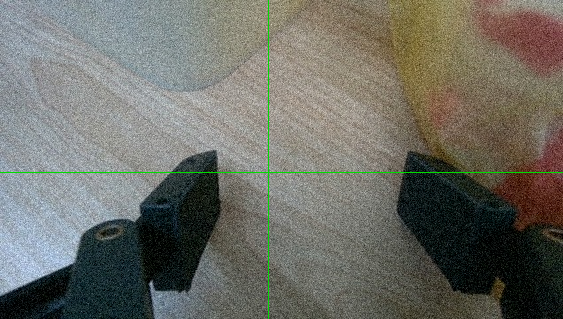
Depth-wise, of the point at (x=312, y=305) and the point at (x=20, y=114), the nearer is the point at (x=312, y=305).
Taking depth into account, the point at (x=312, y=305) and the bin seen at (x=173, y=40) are 0.104 m apart.
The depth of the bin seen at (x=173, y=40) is 0.106 m.
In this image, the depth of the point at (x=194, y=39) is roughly 0.109 m.
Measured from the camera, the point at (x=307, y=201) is 0.108 m away.
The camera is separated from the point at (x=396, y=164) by 0.114 m.
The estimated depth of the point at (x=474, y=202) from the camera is 0.062 m.
